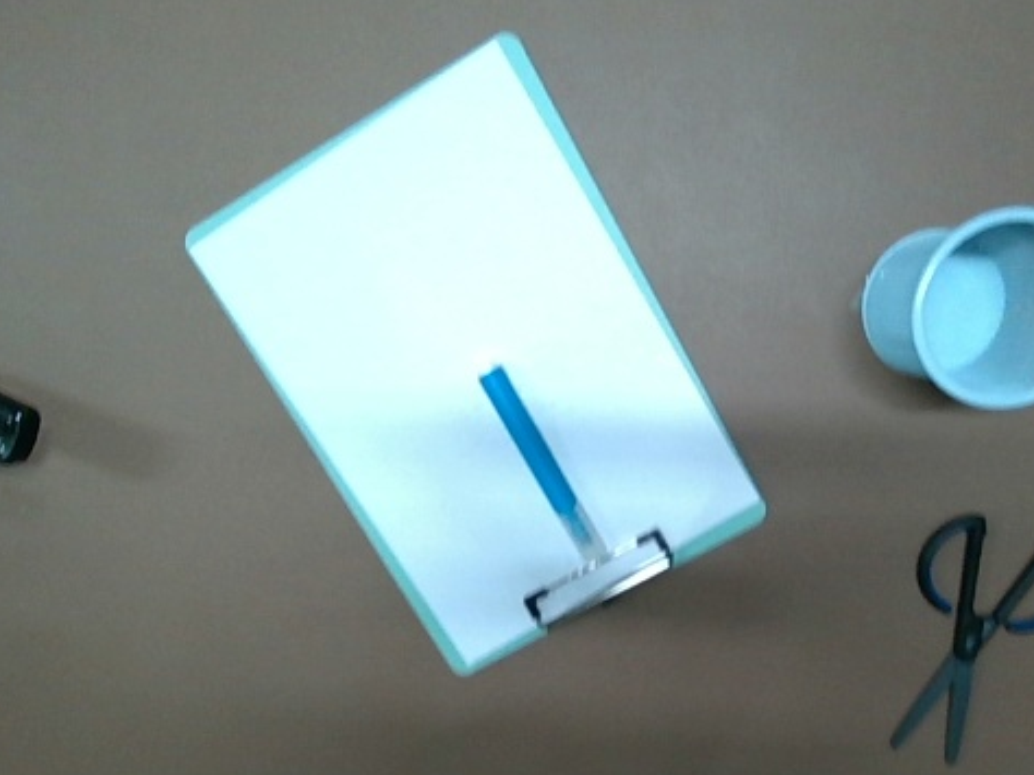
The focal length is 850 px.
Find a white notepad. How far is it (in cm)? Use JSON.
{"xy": [441, 245], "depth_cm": 48.0}
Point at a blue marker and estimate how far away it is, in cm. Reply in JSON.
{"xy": [496, 383], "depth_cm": 48.5}
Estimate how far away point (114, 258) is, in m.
0.488
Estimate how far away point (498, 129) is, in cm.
46.5
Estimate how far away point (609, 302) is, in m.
0.485
